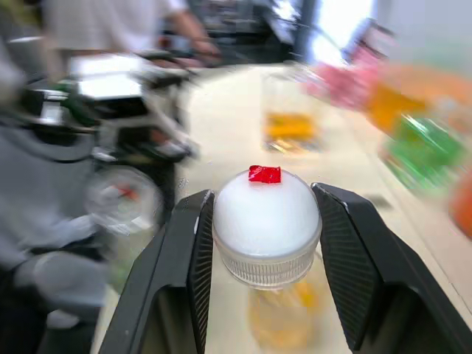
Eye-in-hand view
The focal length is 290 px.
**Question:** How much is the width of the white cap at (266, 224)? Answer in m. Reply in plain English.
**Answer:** The breadth of the white cap at (266, 224) is about 0.034 metres.

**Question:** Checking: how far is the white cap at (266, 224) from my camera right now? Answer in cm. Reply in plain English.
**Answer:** The z-distance from the camera to the white cap at (266, 224) is 8.7 centimetres.

